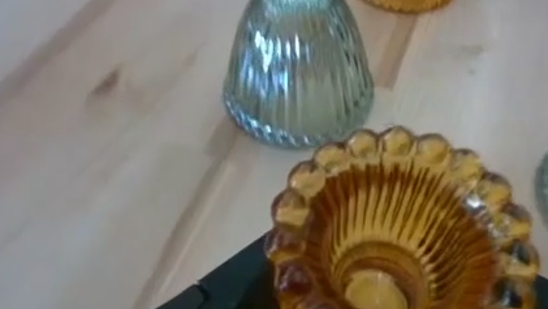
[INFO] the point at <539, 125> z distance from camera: 180 millimetres
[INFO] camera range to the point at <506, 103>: 190 millimetres
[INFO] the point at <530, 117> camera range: 183 millimetres
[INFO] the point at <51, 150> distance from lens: 190 millimetres
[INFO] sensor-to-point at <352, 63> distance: 173 millimetres
